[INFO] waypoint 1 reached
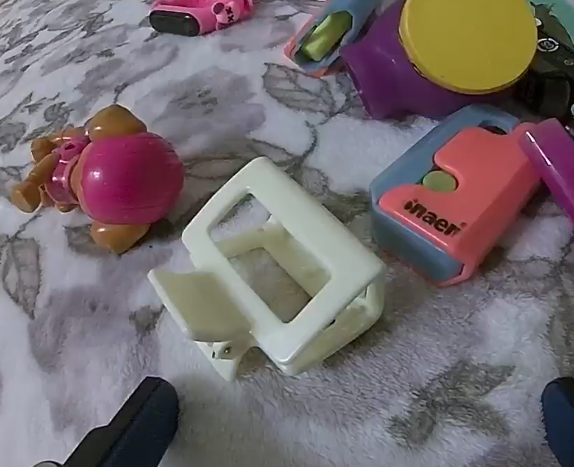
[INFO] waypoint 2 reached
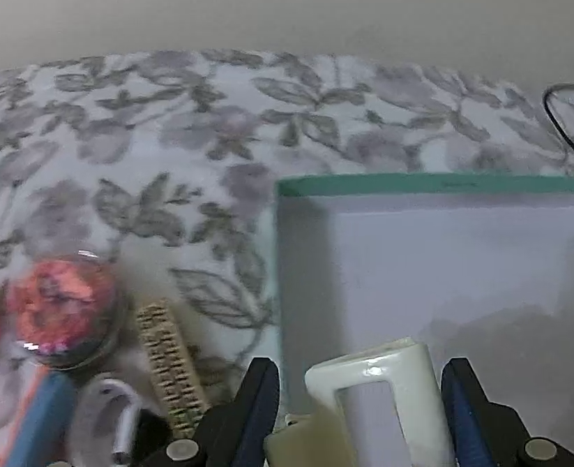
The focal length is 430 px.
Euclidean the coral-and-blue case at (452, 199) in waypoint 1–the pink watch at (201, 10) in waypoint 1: 19.7 cm.
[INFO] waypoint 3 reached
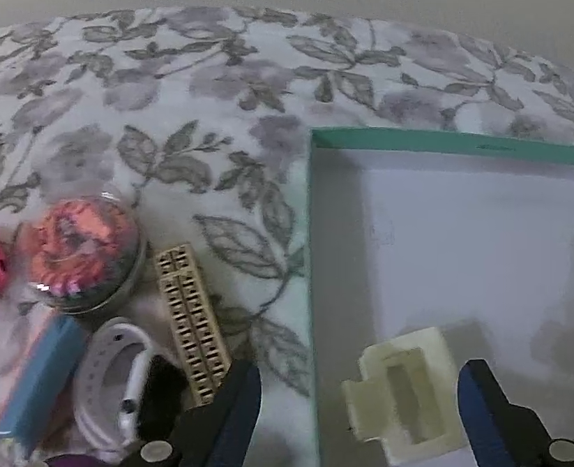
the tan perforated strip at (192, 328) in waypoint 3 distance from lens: 18.4 cm.
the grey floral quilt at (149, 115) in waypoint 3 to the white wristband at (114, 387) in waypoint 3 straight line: 17.9 cm.
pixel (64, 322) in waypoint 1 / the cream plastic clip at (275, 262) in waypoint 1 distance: 7.7 cm.
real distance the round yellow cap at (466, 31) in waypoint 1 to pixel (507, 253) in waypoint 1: 7.2 cm.
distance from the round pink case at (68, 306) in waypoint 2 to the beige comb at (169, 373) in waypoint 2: 6.2 cm.
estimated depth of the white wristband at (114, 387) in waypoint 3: 18.2 cm.
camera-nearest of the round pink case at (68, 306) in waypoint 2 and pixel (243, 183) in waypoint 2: The round pink case at (68, 306) in waypoint 2.
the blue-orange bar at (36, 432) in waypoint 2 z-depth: 15.2 cm.
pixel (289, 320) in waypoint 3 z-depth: 19.9 cm.
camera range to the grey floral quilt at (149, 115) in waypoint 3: 27.8 cm.
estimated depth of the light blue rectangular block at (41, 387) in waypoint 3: 15.1 cm.
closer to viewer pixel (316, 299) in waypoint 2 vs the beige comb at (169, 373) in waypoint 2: The beige comb at (169, 373) in waypoint 2.
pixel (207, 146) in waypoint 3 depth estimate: 26.1 cm.
